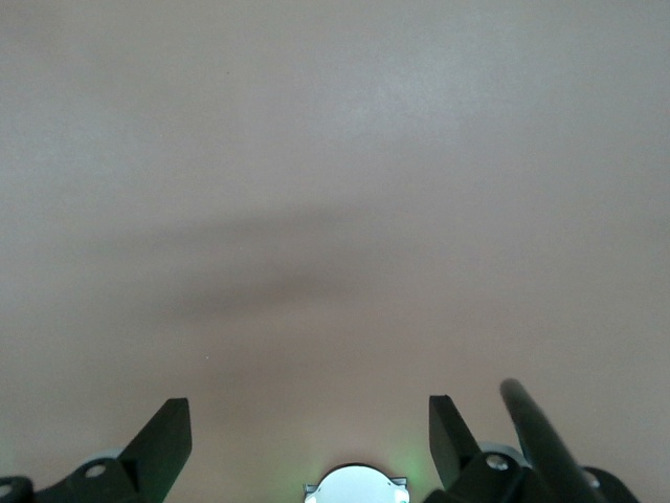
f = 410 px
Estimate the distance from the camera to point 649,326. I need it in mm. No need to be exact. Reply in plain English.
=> Its depth is about 643mm.
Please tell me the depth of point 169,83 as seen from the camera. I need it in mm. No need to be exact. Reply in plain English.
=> 574mm or so.
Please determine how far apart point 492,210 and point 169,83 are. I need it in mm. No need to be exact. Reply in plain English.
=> That's roughly 506mm.
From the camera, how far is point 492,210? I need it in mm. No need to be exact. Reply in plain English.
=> It's roughly 606mm from the lens.
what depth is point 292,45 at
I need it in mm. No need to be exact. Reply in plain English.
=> Maybe 558mm.
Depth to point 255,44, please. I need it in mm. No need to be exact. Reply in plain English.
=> 559mm, roughly.
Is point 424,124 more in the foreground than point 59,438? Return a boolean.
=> True
